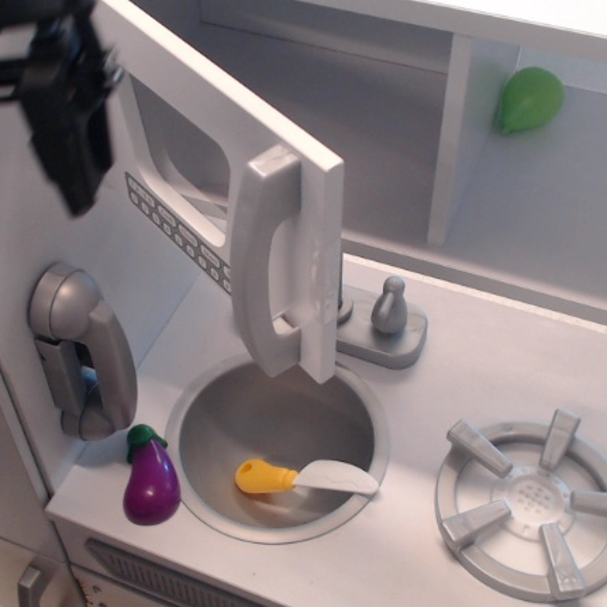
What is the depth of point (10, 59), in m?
0.251
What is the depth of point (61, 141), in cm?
24.9
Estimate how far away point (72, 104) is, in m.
0.242
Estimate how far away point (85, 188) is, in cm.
26.3
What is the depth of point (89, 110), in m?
0.252
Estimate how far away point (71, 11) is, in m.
0.227
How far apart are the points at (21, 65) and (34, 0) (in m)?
0.021
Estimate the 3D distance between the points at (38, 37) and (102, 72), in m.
0.021
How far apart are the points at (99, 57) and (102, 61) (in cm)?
0.2
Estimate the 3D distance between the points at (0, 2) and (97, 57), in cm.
3.0
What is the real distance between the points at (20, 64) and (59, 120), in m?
0.022
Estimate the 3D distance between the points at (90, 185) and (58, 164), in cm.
1.2
